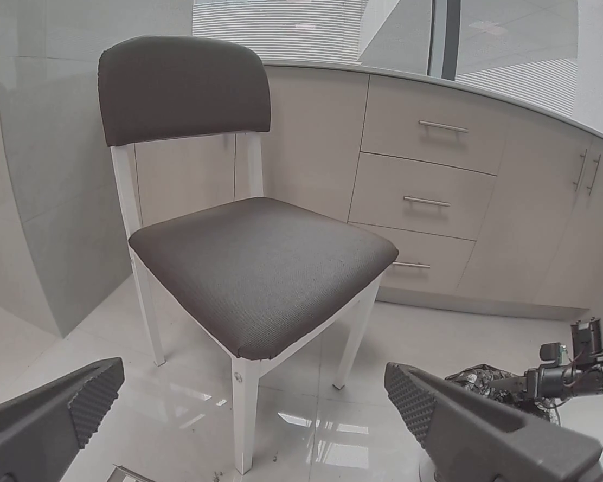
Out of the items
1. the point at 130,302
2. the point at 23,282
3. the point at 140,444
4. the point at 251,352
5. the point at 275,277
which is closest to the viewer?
the point at 251,352

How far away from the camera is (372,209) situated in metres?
0.888

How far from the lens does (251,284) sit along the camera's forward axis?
1.189 feet

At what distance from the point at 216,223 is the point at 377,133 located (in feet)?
1.782

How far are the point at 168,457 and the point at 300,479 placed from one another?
28.7 centimetres

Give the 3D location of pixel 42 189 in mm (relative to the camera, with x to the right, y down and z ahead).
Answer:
(-653, -129, 519)

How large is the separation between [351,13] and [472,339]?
4.747 ft

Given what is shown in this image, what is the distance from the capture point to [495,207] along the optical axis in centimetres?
84.5

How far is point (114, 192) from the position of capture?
0.829m

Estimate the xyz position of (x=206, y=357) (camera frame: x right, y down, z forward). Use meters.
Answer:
(-0.264, 0.341, 0.752)

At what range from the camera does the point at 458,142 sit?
0.770 metres

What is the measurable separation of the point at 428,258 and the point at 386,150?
39.9 cm

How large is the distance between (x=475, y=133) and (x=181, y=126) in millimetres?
802

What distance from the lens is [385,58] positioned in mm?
1150

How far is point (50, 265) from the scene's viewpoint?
23.00 inches

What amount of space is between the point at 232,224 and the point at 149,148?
0.581 metres

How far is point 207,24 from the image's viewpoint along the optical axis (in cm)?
111.1

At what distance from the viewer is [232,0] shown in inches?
41.67

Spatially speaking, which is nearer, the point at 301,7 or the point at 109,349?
the point at 109,349

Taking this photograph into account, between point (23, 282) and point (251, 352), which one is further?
point (23, 282)

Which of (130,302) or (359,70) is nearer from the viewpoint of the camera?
(359,70)

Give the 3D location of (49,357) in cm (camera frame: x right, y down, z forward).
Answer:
(-72.2, 36.2, 58.5)

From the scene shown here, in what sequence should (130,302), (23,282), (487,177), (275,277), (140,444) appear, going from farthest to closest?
(130,302) → (487,177) → (23,282) → (140,444) → (275,277)
